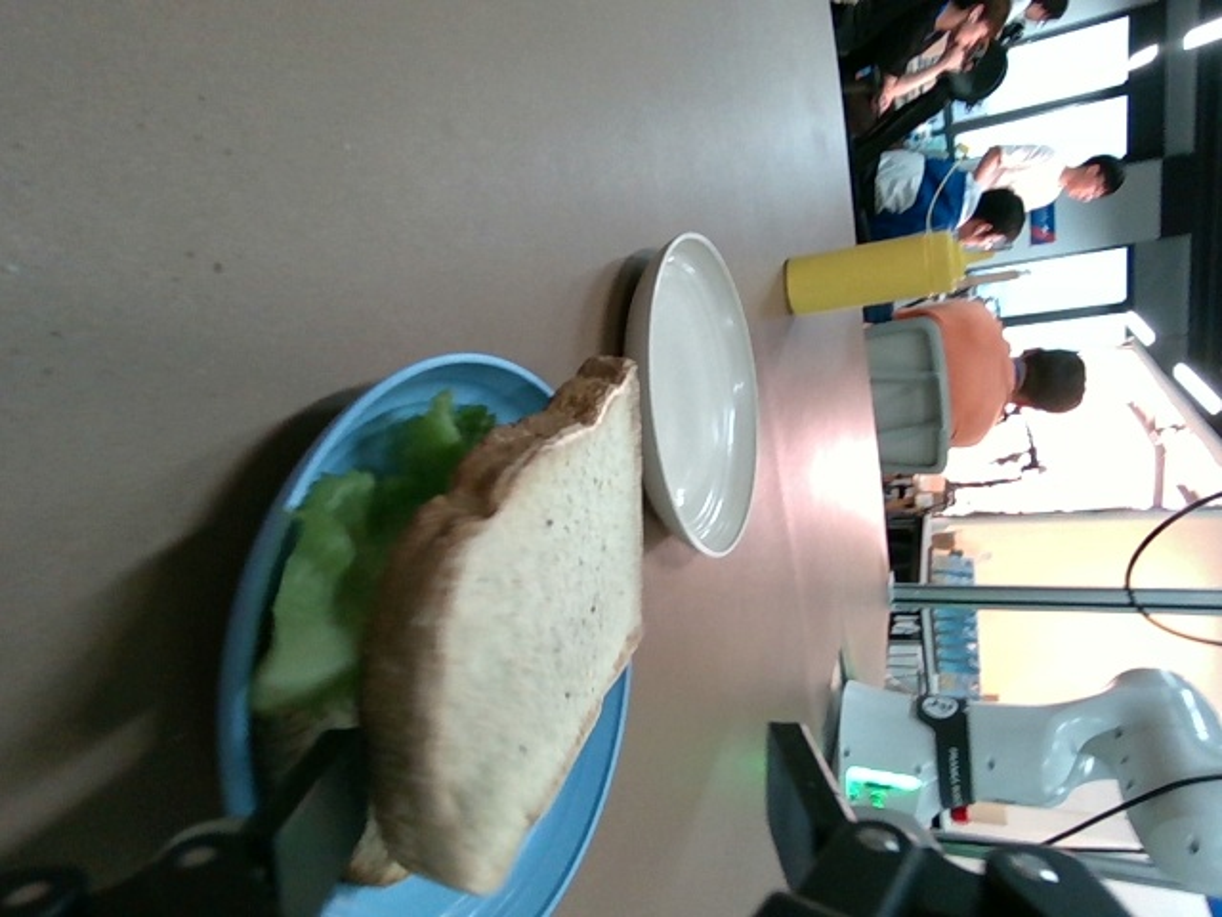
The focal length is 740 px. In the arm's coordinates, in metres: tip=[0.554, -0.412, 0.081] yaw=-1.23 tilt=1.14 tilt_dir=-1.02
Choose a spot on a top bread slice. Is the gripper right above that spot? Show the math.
Top bread slice: at (510, 629)
Where the gripper would land: (510, 739)
Error right in the picture: about 0.001 m
Error up in the picture: about 0.025 m
Picture right, in the arm's axes = (cos(yaw), sin(yaw)) = (cos(-1.23), sin(-1.23)) = (0.334, -0.942)
Picture up, in the arm's axes = (-sin(yaw), cos(yaw)) = (0.942, 0.334)
Move = error right * picture right + error up * picture up = 0.001 * (0.334, -0.942) + 0.025 * (0.942, 0.334) = (0.024, 0.007) m
Target = tip + move = (0.554, -0.412) + (0.024, 0.007) = (0.578, -0.405) m
Length of the move = sqrt(0.024^2 + 0.007^2) = 0.025 m
Lined up (within 0.02 m)? 0.025 >= 0.02, so no
